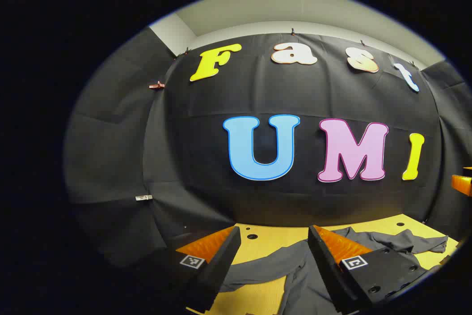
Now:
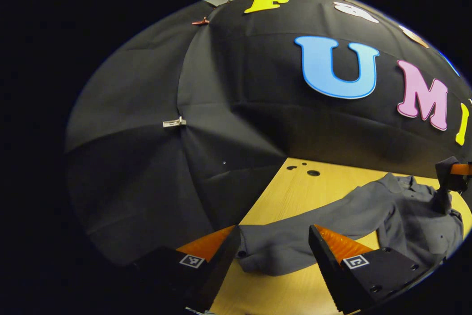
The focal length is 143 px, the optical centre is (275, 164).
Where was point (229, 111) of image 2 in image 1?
[183, 188]
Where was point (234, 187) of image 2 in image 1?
hidden
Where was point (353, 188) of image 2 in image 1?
[278, 248]
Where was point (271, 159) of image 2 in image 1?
[222, 224]
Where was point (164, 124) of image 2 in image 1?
[136, 198]
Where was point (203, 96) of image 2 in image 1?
[162, 175]
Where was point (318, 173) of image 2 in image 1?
[256, 236]
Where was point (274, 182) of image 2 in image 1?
hidden
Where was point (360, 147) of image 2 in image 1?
[290, 213]
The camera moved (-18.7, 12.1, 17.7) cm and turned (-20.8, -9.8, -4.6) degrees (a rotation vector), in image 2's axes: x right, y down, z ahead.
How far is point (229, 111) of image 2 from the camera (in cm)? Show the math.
Match in image 1: (183, 188)
Lens distortion: too large to triangulate
Depth by eye ≈ 57.1 cm
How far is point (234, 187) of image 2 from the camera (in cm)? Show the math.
Match in image 1: hidden, so can't triangulate
Depth by eye ≈ 66.1 cm
